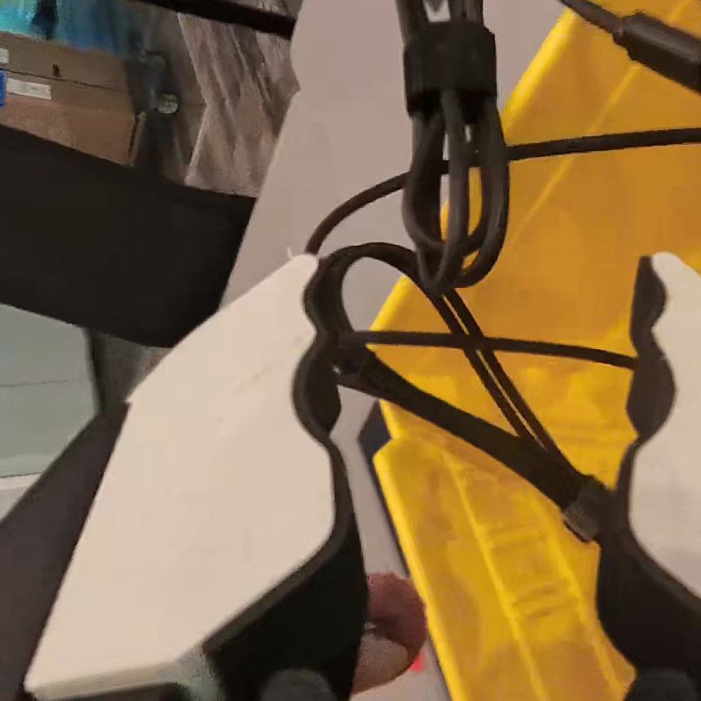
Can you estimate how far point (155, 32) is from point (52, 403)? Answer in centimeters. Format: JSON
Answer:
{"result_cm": 270.7}
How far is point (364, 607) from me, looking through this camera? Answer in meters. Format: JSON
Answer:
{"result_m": 0.081}
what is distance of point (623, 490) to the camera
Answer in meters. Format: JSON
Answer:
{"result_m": 0.074}
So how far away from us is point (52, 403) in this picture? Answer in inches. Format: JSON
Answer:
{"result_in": 213.1}
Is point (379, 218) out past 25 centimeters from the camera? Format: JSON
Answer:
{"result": true}
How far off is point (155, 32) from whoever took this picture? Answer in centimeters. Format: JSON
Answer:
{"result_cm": 403.2}
